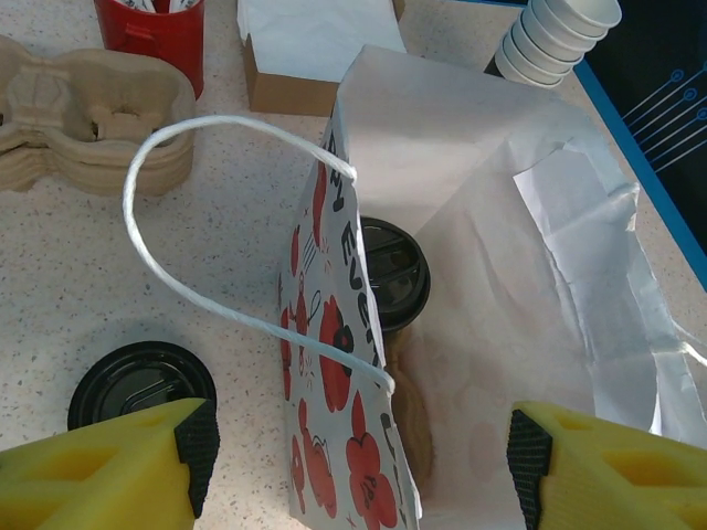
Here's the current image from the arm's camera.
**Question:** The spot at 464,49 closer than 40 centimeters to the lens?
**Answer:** nope

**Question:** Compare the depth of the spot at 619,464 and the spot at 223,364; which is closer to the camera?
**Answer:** spot at 619,464

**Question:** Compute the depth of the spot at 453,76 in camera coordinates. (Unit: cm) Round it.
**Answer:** 21

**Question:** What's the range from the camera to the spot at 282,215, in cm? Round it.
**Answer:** 44

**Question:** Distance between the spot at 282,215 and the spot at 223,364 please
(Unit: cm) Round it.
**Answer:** 16

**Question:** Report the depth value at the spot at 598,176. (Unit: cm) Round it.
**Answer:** 22

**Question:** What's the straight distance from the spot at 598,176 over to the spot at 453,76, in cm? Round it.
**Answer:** 9

